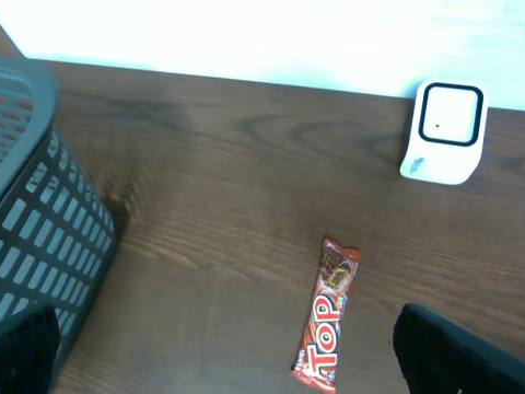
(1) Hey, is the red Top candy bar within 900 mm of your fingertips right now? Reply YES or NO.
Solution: YES
